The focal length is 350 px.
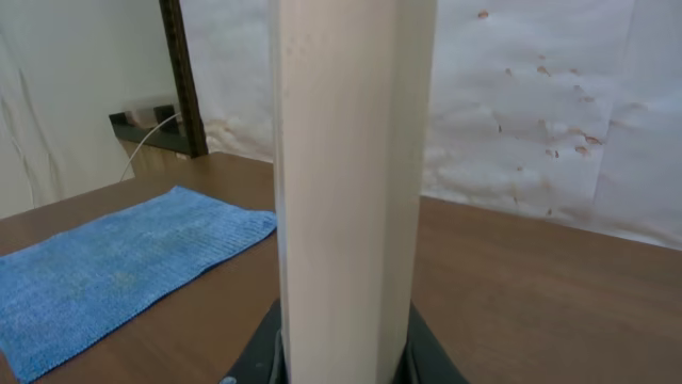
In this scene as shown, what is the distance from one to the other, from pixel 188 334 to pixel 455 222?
0.339 meters

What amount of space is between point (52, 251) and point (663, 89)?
75.9cm

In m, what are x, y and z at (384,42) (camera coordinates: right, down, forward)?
(0.007, -0.022, 0.050)

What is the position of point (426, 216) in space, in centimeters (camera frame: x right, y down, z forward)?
(12.3, 3.0, 48.7)

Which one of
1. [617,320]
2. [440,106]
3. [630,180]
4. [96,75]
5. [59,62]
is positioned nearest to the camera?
[617,320]

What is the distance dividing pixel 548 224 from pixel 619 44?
0.208m

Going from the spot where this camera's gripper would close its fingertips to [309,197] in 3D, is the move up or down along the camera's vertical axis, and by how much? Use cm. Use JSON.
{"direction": "up", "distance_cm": 3.0}

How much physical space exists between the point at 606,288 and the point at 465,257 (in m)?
0.129

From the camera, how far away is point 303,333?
6.3 centimetres

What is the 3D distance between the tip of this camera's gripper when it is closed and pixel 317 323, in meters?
0.038

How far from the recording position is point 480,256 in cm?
38.9

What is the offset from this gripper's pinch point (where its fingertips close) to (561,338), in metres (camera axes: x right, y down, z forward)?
(0.178, 0.085, 0.178)

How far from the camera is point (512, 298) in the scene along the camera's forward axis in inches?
12.79

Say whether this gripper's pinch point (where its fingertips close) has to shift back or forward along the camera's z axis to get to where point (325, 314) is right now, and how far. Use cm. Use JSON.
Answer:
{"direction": "back", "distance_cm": 3.8}

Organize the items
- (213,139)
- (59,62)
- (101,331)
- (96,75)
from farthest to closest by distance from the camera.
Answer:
(96,75)
(59,62)
(213,139)
(101,331)

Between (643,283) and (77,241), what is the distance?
697mm

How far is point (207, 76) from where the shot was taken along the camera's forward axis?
0.854 metres

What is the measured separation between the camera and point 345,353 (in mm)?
63

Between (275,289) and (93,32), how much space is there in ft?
4.887

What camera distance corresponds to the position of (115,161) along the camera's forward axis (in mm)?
1496

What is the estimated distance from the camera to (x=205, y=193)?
64.9cm

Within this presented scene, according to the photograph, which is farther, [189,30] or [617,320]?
[189,30]

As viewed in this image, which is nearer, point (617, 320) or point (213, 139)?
point (617, 320)

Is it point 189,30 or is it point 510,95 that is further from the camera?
point 189,30

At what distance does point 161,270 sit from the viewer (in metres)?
0.420

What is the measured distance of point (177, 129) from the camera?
3.629 ft

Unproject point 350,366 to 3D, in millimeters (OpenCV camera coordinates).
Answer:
(2, 31, 64)
